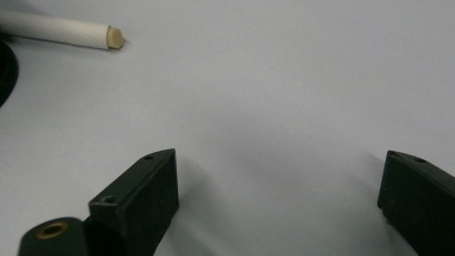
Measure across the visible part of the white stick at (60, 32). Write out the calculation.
True span ≈ 1.1 cm
Opposite edges: (59, 41), (62, 20)
Span in pixels = √((62 - 59)² + (41 - 20)²) = 21 px
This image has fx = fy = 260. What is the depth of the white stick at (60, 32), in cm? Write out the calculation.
Depth = focal length · true span / span in pixels = 260 · 1.1 / 21 = 13.6 cm
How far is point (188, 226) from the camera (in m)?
0.097
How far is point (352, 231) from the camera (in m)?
0.096
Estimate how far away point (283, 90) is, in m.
0.128
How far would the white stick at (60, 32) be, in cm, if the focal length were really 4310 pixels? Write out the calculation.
Depth = focal length · true span / span in pixels = 4310 · 1.1 / 21 = 225.8 cm
